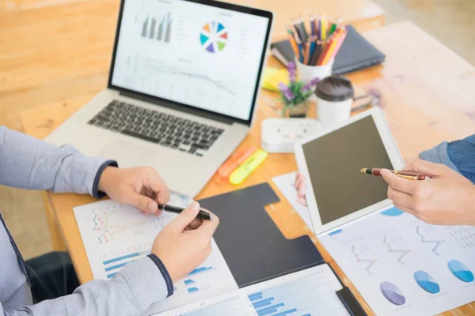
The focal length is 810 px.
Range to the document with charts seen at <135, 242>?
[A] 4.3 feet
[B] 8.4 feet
A

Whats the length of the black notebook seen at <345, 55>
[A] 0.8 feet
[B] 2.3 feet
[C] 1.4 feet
A

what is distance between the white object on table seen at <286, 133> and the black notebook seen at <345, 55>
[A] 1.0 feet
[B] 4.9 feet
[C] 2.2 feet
A

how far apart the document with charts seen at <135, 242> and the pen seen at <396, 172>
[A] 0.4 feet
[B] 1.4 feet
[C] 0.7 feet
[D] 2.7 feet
B

